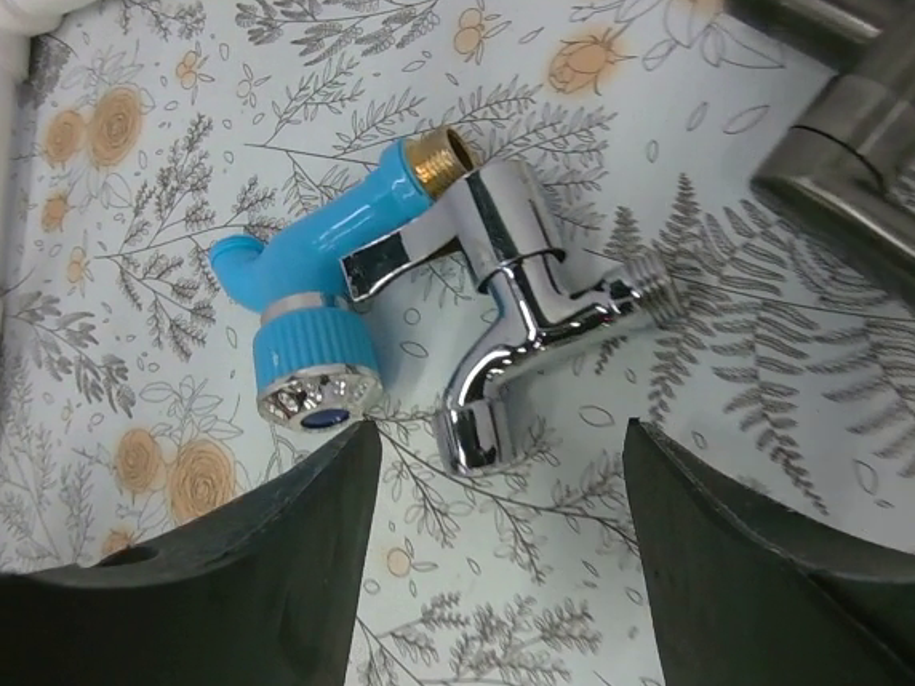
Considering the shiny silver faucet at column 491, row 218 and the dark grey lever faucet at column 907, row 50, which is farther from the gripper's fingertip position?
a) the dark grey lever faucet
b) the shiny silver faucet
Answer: a)
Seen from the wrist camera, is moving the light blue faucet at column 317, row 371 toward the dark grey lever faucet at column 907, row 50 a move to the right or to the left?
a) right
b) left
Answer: a)
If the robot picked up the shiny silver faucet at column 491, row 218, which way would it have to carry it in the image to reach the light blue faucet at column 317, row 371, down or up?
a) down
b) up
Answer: a)
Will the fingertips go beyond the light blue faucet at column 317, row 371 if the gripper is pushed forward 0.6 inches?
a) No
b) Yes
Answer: a)
